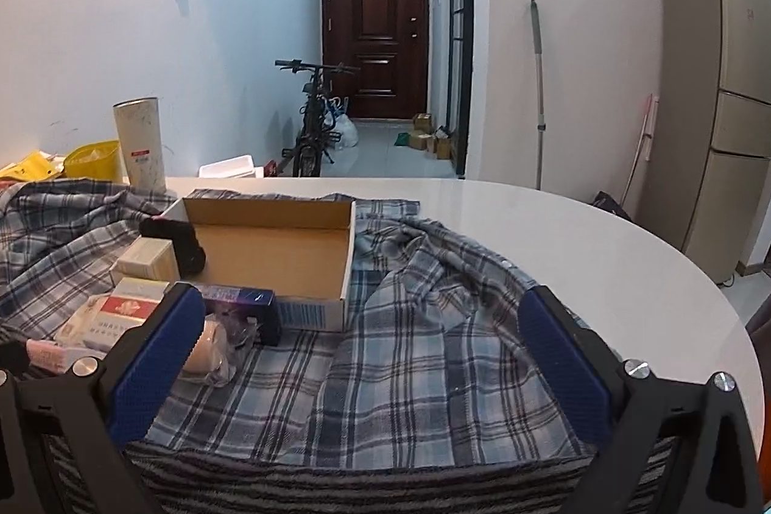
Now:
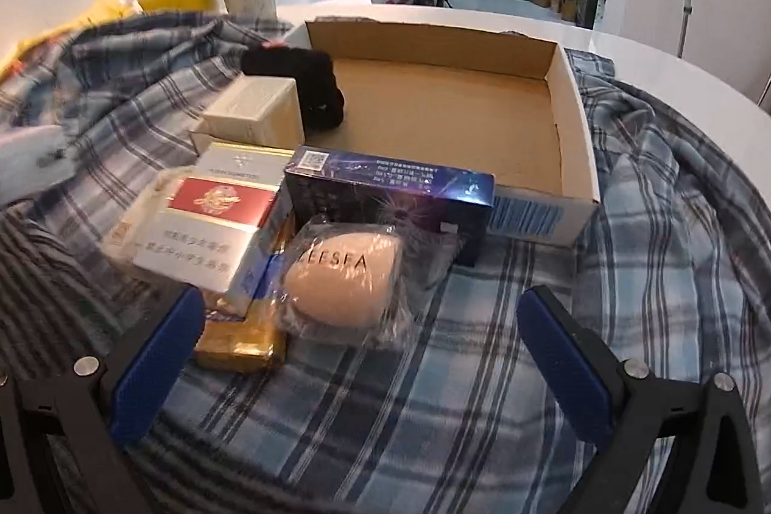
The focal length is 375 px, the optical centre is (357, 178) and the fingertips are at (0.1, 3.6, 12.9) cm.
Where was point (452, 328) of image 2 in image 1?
[261, 377]
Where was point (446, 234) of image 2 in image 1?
[250, 323]
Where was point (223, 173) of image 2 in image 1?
[130, 294]
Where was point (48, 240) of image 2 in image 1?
[16, 330]
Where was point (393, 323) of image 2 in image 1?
[221, 369]
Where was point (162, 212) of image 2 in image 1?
[96, 315]
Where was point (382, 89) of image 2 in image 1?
[233, 245]
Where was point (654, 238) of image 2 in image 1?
[399, 318]
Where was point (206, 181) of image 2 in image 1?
[121, 298]
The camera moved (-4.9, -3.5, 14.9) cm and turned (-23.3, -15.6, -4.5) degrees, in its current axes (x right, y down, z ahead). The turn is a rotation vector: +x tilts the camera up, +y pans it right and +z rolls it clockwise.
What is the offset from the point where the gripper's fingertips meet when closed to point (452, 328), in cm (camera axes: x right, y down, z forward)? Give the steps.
In image 1: (261, 377)
Lens distortion: too large to triangulate
Estimated depth: about 16.1 cm
Right of the camera: about 4.4 cm
Down from the camera: about 7.0 cm
From the fingertips = (right, down, depth) - fingertips = (4.4, 7.0, 16.1) - (0.1, 3.6, 12.9) = (4.3, 3.4, 3.2) cm
Would closing now pinch that exact spot? no
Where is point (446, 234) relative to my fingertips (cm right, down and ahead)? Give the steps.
In image 1: (250, 323)
Lens distortion: too large to triangulate
Estimated depth: about 17.1 cm
Right of the camera = (x - centre x) * depth / focal length = (446 - 357) * 17.1 / 375 = 4.1 cm
Down from the camera = (y - centre y) * depth / focal length = (234 - 178) * 17.1 / 375 = 2.6 cm
From the fingertips = (right, down, depth) - fingertips = (4.1, 2.6, 17.1) - (0.1, 3.6, 12.9) = (4.0, -1.0, 4.2) cm
Would closing now pinch that exact spot? no
